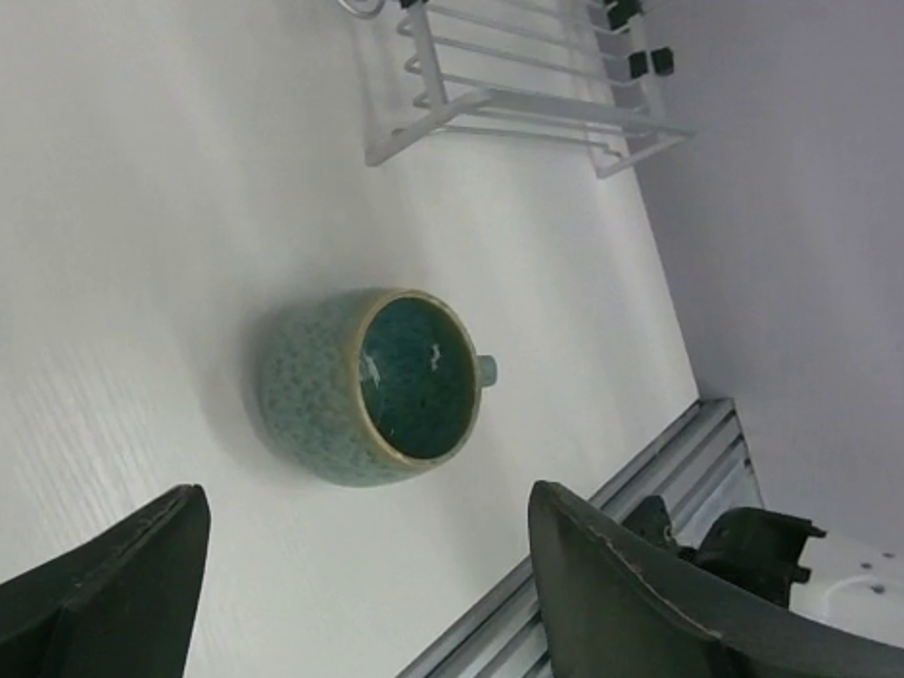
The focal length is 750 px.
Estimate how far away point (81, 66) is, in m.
0.367
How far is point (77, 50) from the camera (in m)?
0.366
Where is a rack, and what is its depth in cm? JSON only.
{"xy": [528, 41], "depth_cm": 62.9}
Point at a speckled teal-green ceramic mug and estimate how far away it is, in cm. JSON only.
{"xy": [375, 375], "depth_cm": 43.5}
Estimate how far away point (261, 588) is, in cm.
40.3
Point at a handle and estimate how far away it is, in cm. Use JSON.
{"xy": [486, 358], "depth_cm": 44.3}
